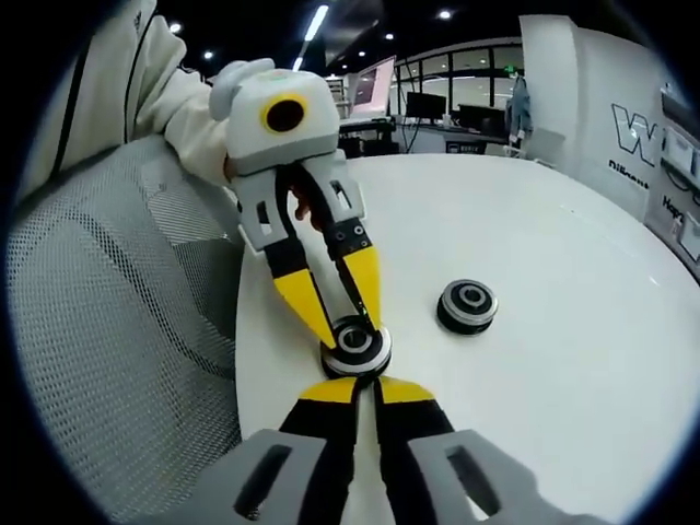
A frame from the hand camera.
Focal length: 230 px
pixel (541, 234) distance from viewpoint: 25 cm
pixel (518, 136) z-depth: 168 cm
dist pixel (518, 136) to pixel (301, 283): 266 cm
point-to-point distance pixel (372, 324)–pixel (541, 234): 29 cm
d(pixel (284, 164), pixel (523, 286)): 23 cm
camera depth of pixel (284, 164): 15 cm
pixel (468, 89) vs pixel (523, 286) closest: Pixel (523, 286)
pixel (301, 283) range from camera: 12 cm
